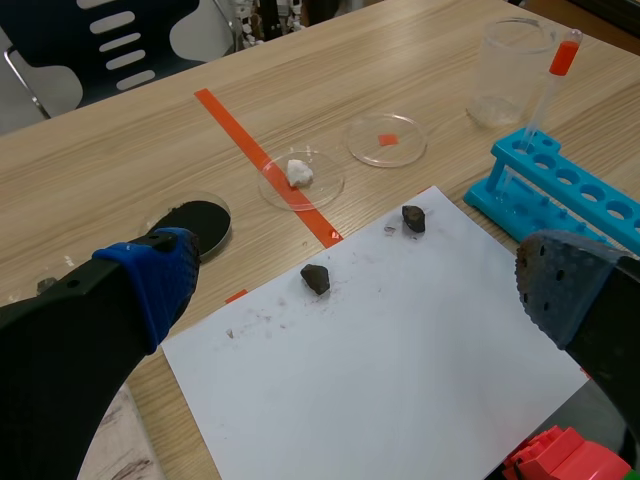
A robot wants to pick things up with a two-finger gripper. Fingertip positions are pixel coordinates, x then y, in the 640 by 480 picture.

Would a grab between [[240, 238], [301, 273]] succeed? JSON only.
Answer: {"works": false, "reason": "finger_hits_object"}

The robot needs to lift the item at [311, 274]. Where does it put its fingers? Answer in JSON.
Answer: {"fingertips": [[300, 296], [332, 266]]}

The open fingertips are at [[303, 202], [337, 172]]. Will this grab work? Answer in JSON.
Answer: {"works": false, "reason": "misses"}

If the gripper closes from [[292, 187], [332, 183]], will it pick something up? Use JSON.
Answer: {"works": false, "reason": "finger_hits_object"}

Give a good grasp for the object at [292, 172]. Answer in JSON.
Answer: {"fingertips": [[277, 179], [322, 174]]}

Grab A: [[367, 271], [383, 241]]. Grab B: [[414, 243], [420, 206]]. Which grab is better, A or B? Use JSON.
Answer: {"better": "B", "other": "misses"}

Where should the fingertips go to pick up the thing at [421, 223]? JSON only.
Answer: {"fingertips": [[393, 201], [430, 246]]}

